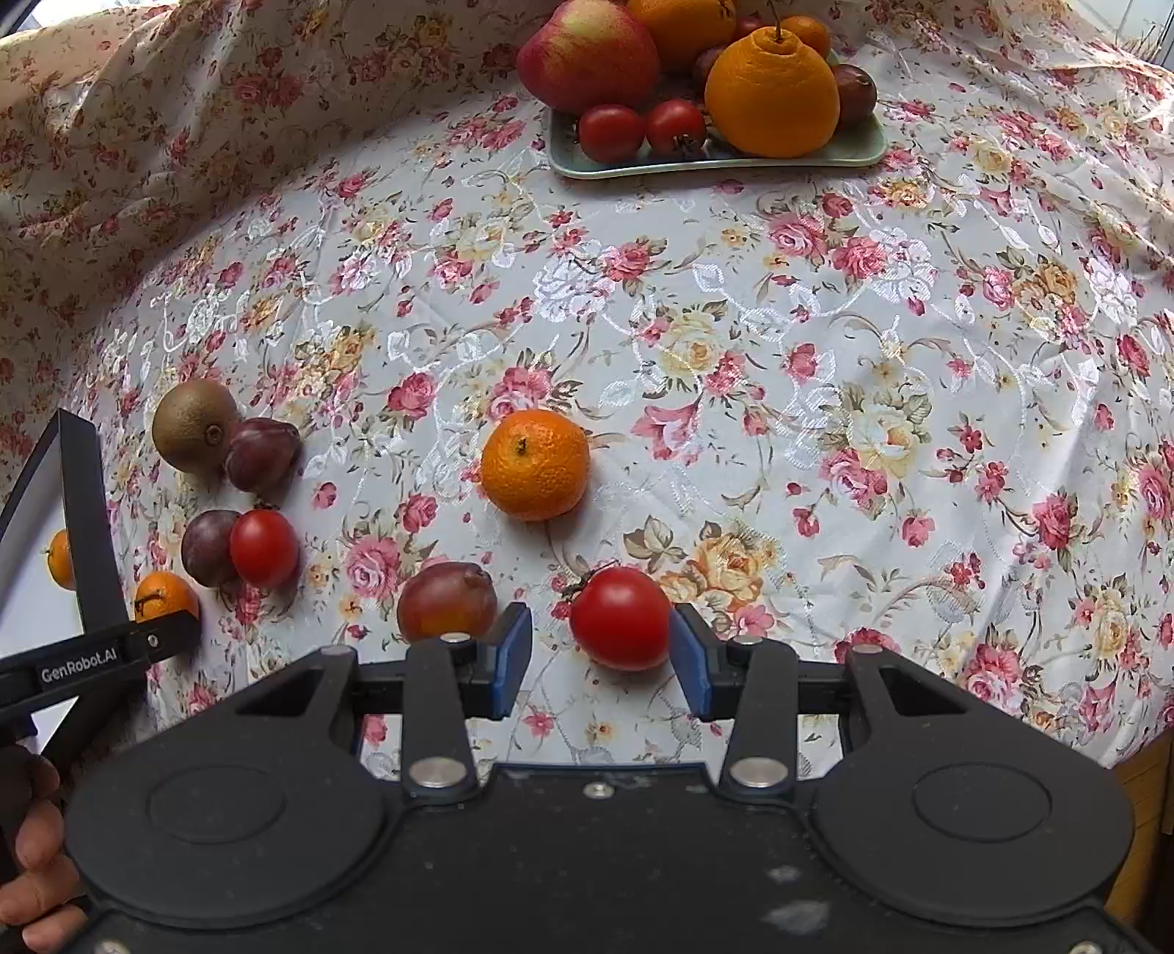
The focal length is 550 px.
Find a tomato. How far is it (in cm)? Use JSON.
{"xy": [621, 617], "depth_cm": 16.6}
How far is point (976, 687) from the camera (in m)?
0.159
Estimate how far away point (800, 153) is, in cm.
21.7
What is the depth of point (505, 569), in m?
0.203
